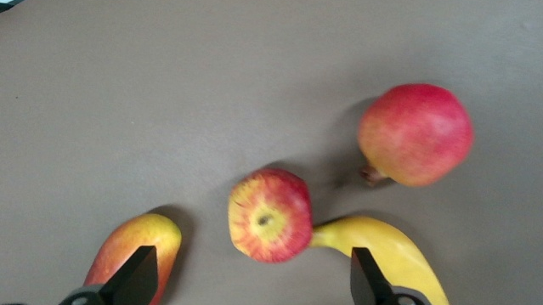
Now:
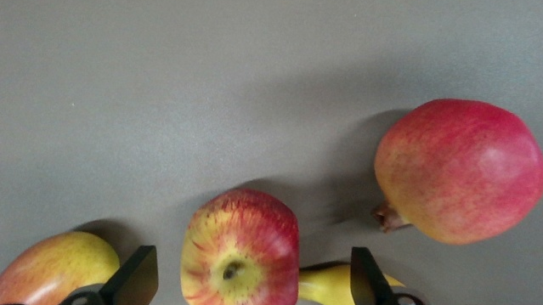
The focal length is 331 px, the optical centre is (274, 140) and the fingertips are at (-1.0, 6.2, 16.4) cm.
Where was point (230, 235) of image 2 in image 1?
[260, 195]
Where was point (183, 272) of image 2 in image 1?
[231, 224]
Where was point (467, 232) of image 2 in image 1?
[422, 173]
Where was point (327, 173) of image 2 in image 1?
[326, 150]
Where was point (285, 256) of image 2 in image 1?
[300, 205]
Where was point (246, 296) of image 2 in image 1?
[276, 237]
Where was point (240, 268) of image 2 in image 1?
[269, 218]
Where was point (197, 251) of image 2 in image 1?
[239, 207]
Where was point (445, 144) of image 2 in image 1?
[398, 116]
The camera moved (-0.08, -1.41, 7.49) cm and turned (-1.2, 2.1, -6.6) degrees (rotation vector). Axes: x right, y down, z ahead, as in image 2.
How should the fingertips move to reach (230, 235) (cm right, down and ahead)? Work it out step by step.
Same point in image 1: (260, 195)
Lens distortion: small
Corrected for the turn = (260, 195) rotated by (1.2, -2.1, 6.6) degrees = (242, 185)
Disparity in y = 185 - 235 = -50 px
Pixels from centre = 185 - 140 = 45 px
Depth = (focal length * move down - pixels from centre * move ahead) / disparity = (331 * (-1.41) - 45 * 7.49) / (-50) = (-466.71 - 337.05) / (-50) = -803.76 / (-50) = 16.1 cm
Right of the camera = (x - centre x) * depth / focal length = (230 - 274) * 16.1 / 331 = -2.1 cm
Down from the camera = (y - centre y) * depth / focal length = (235 - 140) * 16.1 / 331 = 4.6 cm
From the fingertips = (right, down, depth) - fingertips = (-2.1, 4.6, 16.1) - (-1.0, 6.2, 16.4) = (-1.1, -1.6, -0.3) cm
Between the fingers? maybe
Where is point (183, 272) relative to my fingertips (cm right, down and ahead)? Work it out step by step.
Same point in image 1: (231, 224)
Lens distortion: small
Corrected for the turn = (231, 224) rotated by (1.2, -2.1, 6.6) degrees = (210, 211)
Disparity in y = 211 - 272 = -61 px
Pixels from centre = 211 - 140 = 71 px
Depth = (focal length * move down - pixels from centre * move ahead) / disparity = (331 * (-1.41) - 71 * 7.49) / (-61) = (-466.71 - 531.79) / (-61) = -998.5 / (-61) = 16.4 cm
Right of the camera = (x - centre x) * depth / focal length = (183 - 274) * 16.4 / 331 = -4.5 cm
Down from the camera = (y - centre y) * depth / focal length = (272 - 140) * 16.4 / 331 = 6.5 cm
From the fingertips = (right, down, depth) - fingertips = (-4.5, 6.5, 16.4) - (-1.0, 6.2, 16.4) = (-3.5, 0.3, 0.0) cm
Between the fingers? maybe
